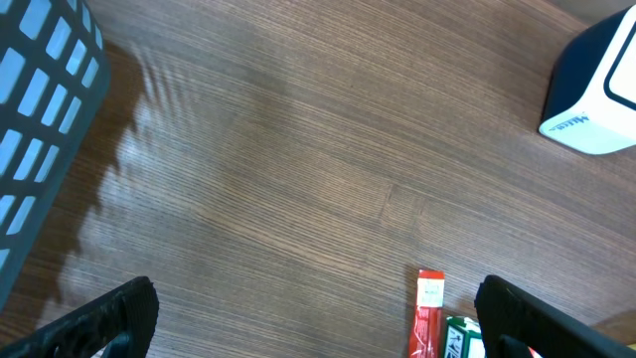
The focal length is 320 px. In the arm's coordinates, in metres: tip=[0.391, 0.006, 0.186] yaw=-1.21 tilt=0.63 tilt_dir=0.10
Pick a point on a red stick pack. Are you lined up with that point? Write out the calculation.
Red stick pack: at (427, 322)
Going straight down, the gripper lands at: (276, 250)
Offset right in the image ≈ 0.141 m
Offset up in the image ≈ -0.067 m
Image right, in the arm's axes = (cos(yaw), sin(yaw)) = (cos(-1.21), sin(-1.21)) = (0.353, -0.936)
Image up, in the arm's axes = (-sin(yaw), cos(yaw)) = (0.936, 0.353)
Move = offset right × image right + offset up × image up = 0.141 × (0.353, -0.936) + (-0.067) × (0.936, 0.353) = (-0.013, -0.156) m
Target = tip + move = (0.391, 0.006) + (-0.013, -0.156) = (0.378, -0.150) m
Distance to move = √((-0.013)² + (-0.156)²) = 0.157 m
Lined up (within 0.02 m)? 0.157 ≥ 0.02, so no
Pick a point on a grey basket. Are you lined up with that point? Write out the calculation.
Grey basket: at (54, 64)
Going straight down, the gripper lands at: (276, 250)
Offset right in the image ≈ -0.140 m
Offset up in the image ≈ 0.115 m
Image right, in the arm's axes = (cos(yaw), sin(yaw)) = (cos(-1.21), sin(-1.21)) = (0.353, -0.936)
Image up, in the arm's axes = (-sin(yaw), cos(yaw)) = (0.936, 0.353)
Move = offset right × image right + offset up × image up = -0.140 × (0.353, -0.936) + 0.115 × (0.936, 0.353) = (0.058, 0.172) m
Target = tip + move = (0.391, 0.006) + (0.058, 0.172) = (0.449, 0.178) m
Distance to move = √(0.058² + 0.172²) = 0.182 m
Lined up (within 0.02 m)? 0.182 ≥ 0.02, so no
